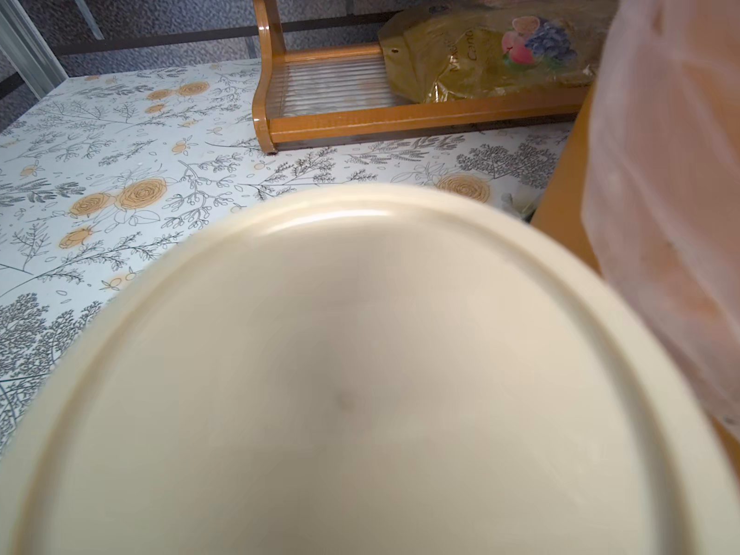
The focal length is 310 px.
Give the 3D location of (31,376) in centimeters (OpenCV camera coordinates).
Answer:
(-18.0, 4.9, 16.0)

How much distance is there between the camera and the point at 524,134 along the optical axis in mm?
284

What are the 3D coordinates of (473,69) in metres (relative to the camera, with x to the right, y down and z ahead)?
(0.093, -0.177, 0.285)

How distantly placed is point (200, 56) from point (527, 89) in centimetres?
45.7

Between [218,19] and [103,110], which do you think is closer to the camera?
[103,110]

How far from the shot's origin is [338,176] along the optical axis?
25.7 cm

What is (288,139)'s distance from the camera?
0.870ft

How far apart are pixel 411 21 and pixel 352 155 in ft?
0.683

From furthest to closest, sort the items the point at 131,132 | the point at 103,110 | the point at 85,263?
the point at 103,110 → the point at 131,132 → the point at 85,263

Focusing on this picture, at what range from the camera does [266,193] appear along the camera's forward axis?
247mm

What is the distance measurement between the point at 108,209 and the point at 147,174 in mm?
46

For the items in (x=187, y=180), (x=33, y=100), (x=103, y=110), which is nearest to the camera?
(x=187, y=180)

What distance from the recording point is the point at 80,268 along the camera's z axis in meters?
0.206

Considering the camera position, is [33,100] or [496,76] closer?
[496,76]

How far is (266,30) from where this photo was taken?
0.289 metres

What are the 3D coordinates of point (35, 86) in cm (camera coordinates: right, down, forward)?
(-46.5, -24.8, 41.7)

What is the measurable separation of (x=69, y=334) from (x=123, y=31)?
46.7 cm

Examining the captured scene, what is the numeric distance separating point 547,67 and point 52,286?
410 mm

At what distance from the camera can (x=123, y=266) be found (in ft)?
0.675

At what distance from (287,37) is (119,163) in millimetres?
305

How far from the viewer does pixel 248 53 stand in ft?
1.513

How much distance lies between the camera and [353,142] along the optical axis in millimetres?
285

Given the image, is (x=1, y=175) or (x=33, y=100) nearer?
(x=1, y=175)
